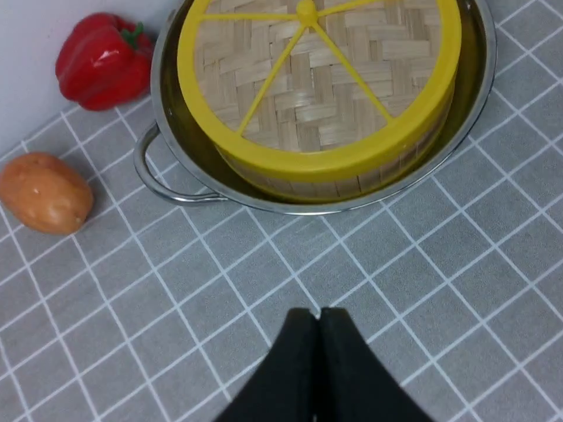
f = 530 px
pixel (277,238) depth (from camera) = 45 centimeters
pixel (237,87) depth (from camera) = 38 centimeters
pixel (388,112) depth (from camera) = 36 centimeters
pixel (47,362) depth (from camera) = 45 centimeters
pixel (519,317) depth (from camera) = 39 centimeters
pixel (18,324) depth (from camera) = 47 centimeters
